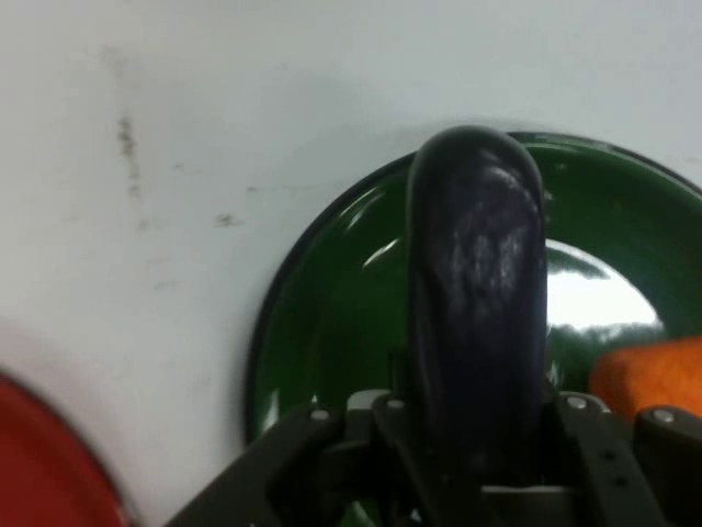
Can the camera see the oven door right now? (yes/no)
no
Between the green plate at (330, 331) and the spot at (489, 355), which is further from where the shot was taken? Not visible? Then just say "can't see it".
green plate at (330, 331)
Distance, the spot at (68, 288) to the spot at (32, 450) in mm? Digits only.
70
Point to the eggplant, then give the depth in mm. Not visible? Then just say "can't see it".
(477, 286), 139 mm
